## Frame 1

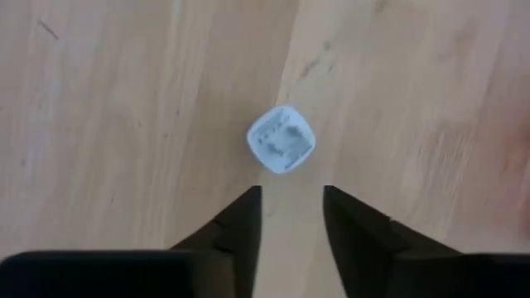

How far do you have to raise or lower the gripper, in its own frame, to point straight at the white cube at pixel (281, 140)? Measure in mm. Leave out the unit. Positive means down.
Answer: -13
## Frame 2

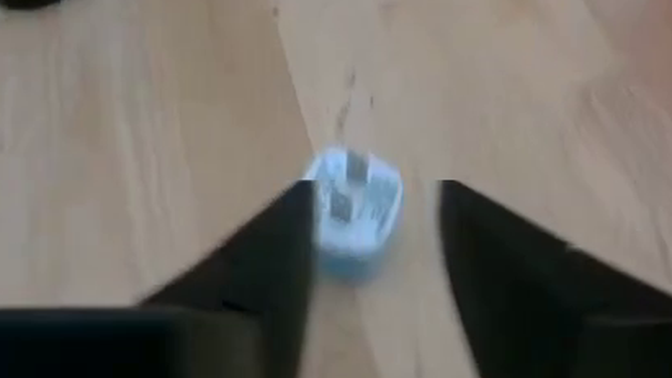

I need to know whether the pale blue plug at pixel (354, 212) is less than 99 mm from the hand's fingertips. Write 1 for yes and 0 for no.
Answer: 1
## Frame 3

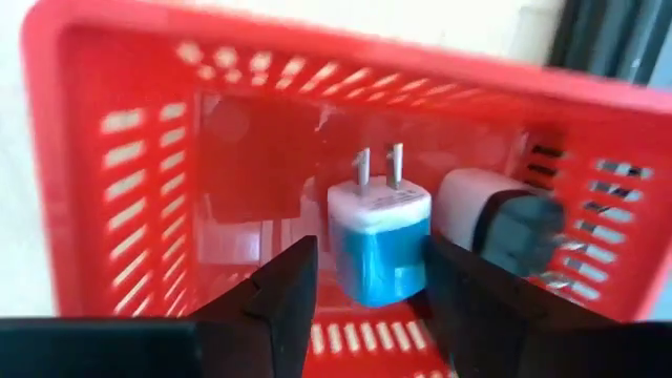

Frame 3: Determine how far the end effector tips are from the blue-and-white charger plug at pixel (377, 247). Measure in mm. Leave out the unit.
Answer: 8
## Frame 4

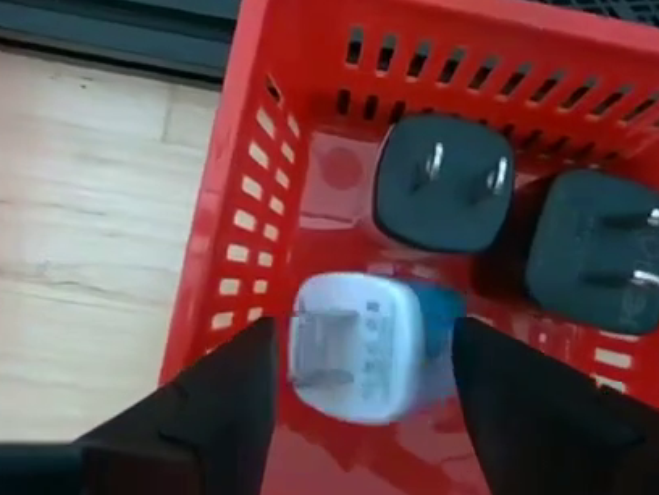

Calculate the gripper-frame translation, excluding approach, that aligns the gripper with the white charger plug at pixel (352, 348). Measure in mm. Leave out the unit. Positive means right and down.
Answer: [-3, 0]
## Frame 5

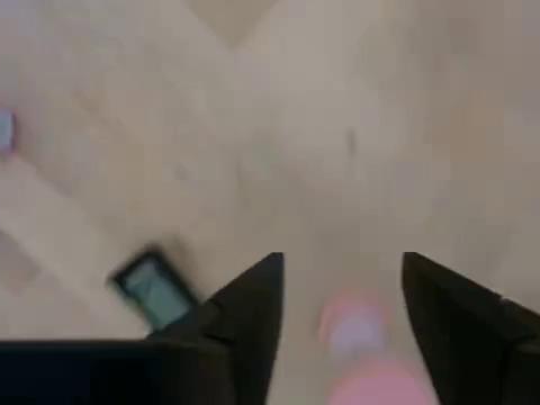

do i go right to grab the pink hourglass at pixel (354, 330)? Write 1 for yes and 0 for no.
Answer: 1
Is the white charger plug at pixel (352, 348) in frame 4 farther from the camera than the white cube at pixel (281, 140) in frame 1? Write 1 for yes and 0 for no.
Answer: 0
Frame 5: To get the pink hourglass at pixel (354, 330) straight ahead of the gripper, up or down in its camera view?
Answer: down
